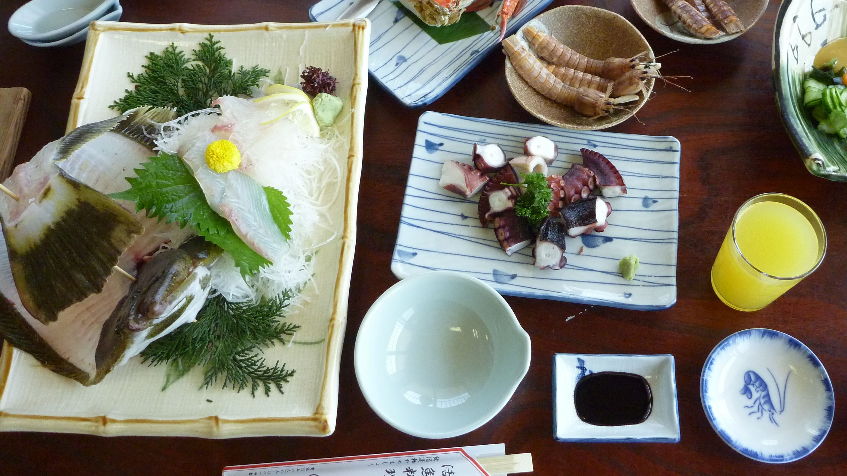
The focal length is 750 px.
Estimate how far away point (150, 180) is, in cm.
48.3
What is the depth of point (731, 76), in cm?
63.7
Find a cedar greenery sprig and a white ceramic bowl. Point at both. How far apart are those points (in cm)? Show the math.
Cedar greenery sprig: pixel (189, 79), depth ~ 57.4 cm
White ceramic bowl: pixel (441, 355), depth ~ 51.6 cm
Offset across the image ~ 27.9 cm
Depth offset = 57.4 - 51.6 = 5.8 cm
Straight-line distance = sqrt(offset across the image**2 + depth offset**2) = sqrt(27.9**2 + 5.8**2) = 28.5 cm
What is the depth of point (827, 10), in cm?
62.5
